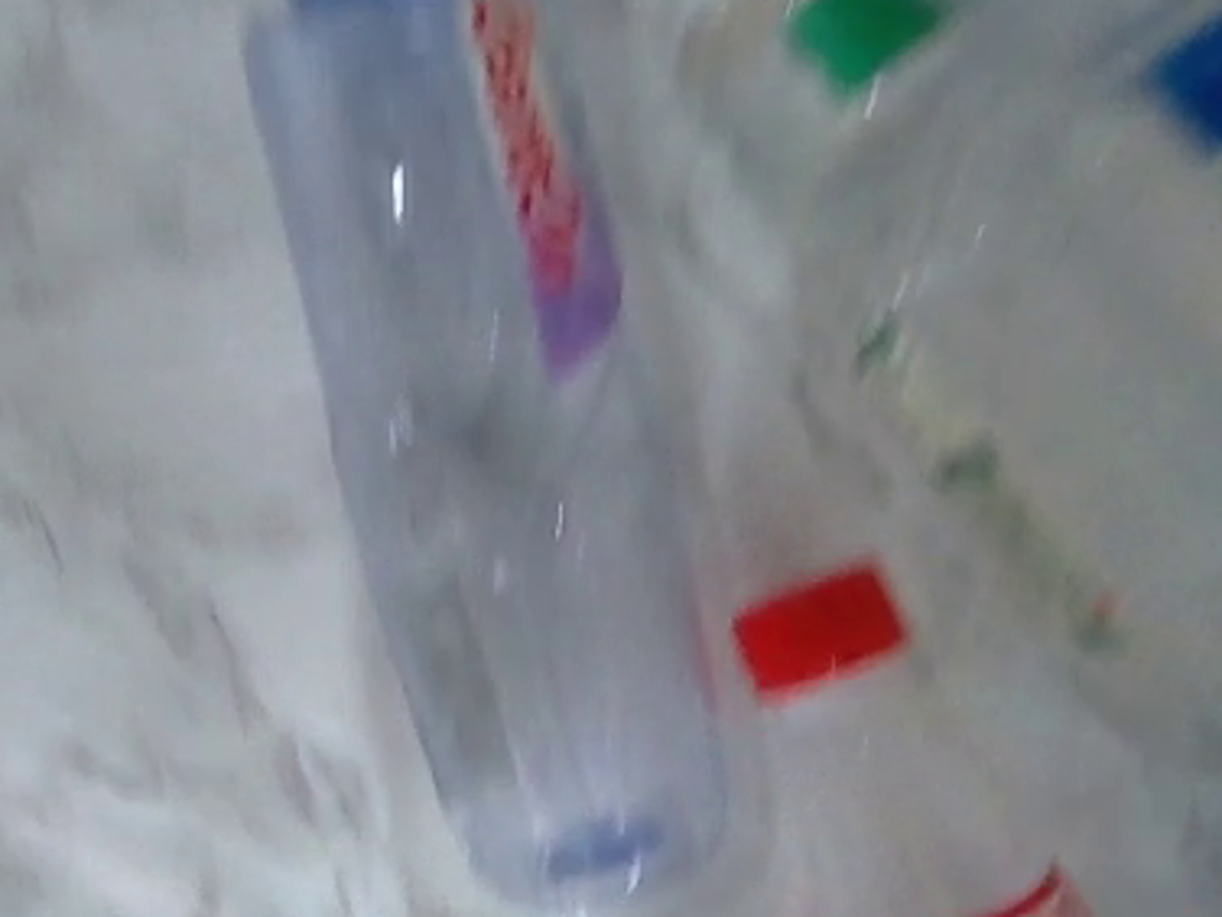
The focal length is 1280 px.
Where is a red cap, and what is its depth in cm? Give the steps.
Location: (836, 622)
Endpoints: (745, 663), (892, 602)
Size in pixels = sqrt((892 - 745)^2 + (663 - 602)^2) = 159 px
Real size ≈ 2.9 cm
Distance from the camera = focal length * real size / size in pixels = 1280 * 2.9 / 159 = 23.3 cm
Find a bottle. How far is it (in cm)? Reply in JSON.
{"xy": [502, 460], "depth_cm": 23.6}
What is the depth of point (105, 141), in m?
0.246
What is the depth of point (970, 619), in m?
0.257
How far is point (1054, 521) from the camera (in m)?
0.204
